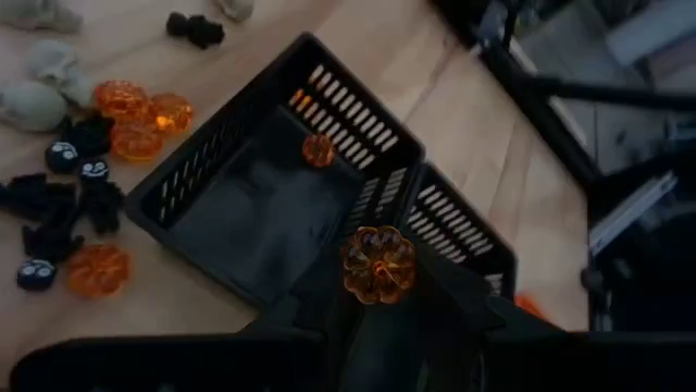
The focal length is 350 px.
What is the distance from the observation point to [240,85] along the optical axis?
243 mm

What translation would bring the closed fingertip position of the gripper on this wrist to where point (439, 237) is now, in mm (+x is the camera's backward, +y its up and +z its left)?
(-170, -12, -61)

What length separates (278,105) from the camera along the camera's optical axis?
0.250 m

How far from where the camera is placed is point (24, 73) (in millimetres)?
168

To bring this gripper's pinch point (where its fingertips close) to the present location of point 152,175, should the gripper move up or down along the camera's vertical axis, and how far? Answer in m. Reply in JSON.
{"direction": "up", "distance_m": 0.028}

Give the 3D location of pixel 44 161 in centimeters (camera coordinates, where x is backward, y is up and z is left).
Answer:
(-16.1, 1.7, 14.1)

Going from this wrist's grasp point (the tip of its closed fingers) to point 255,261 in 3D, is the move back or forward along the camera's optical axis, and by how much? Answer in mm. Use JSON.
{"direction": "forward", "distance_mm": 94}

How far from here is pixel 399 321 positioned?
25.2 cm

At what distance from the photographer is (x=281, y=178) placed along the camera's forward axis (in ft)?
0.767

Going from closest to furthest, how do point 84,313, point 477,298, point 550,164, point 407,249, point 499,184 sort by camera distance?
point 477,298 → point 407,249 → point 84,313 → point 499,184 → point 550,164

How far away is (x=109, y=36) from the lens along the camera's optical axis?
0.655 feet

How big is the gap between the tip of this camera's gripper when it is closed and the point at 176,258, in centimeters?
12.2

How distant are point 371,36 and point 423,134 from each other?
11.5cm

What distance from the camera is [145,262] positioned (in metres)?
0.171

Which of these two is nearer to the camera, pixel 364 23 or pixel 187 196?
pixel 187 196

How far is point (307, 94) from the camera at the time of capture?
243 millimetres

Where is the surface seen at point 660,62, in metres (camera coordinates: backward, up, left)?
(-4.059, 1.587, -3.607)

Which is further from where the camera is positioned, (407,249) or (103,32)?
(103,32)

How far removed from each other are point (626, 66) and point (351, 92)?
5.511 metres

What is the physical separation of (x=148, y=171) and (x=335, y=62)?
0.128 meters

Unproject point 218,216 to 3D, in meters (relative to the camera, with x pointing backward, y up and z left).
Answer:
(-0.200, -0.010, 0.075)

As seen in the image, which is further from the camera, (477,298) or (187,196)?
(187,196)

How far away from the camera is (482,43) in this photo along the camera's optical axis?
492mm

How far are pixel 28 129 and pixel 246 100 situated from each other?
97 mm

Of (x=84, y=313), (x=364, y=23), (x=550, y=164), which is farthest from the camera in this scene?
(x=550, y=164)

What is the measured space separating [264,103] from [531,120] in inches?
18.28

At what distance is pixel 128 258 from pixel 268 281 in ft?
0.236
